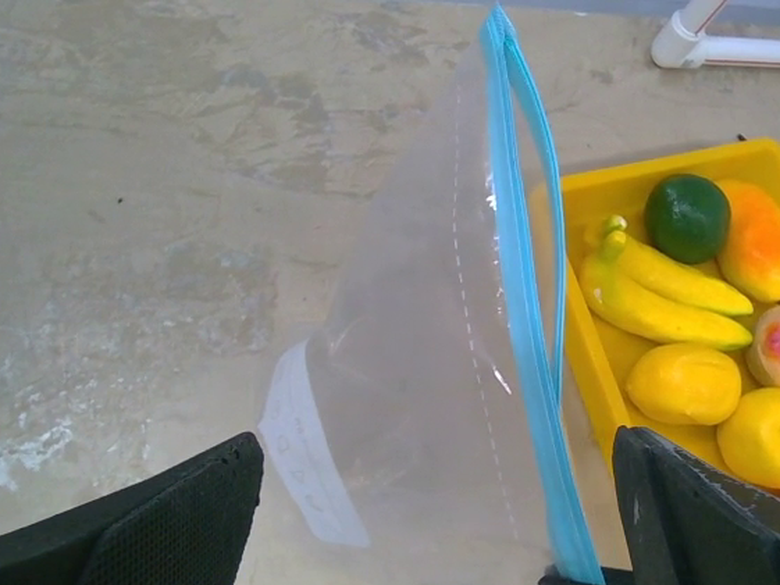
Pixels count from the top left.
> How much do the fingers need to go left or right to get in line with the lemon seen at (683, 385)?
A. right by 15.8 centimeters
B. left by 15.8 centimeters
A
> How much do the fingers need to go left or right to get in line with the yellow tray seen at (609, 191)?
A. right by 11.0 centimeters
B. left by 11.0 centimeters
A
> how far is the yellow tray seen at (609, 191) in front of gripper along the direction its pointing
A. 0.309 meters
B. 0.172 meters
A
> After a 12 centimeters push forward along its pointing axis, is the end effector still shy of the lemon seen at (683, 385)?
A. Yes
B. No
A
